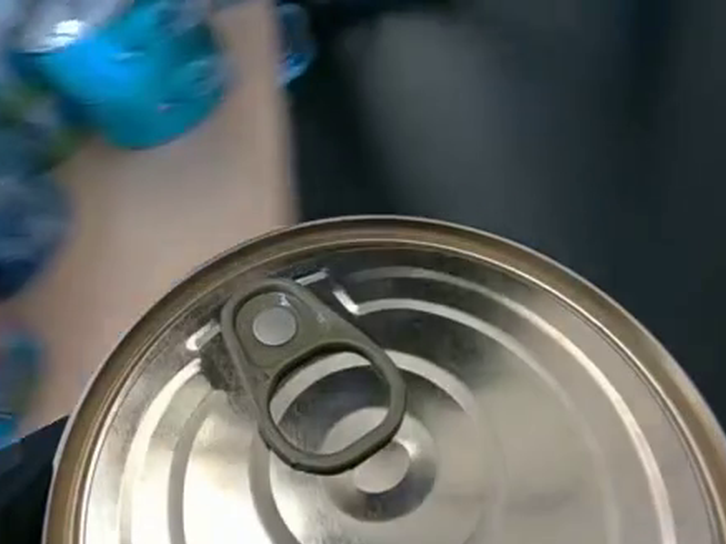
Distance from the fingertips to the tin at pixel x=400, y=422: 3.5 centimetres.
